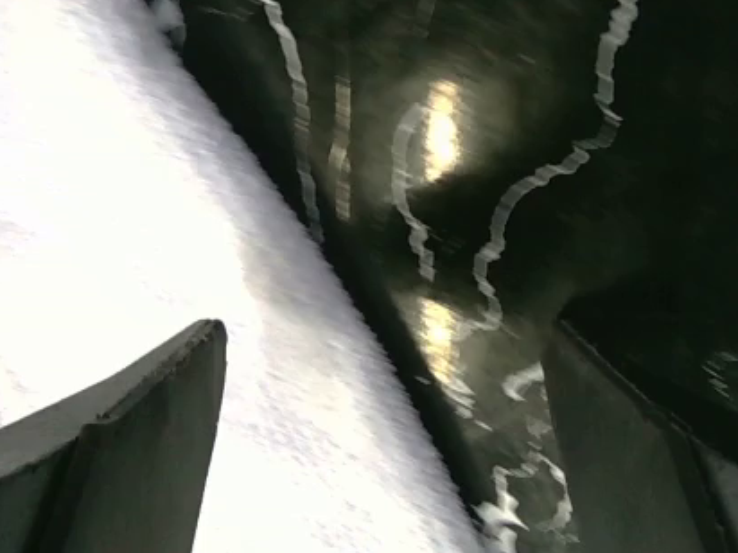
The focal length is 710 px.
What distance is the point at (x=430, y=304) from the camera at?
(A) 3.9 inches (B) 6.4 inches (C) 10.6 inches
(B)
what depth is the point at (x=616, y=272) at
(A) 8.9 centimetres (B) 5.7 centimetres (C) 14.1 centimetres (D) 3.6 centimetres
(C)
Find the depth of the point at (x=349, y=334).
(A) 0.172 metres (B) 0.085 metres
(A)
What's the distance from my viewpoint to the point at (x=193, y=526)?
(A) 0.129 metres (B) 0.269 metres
(A)
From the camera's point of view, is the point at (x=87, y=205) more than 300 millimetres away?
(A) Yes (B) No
(B)
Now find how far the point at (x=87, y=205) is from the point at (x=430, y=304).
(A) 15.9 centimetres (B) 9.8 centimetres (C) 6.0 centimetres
(B)
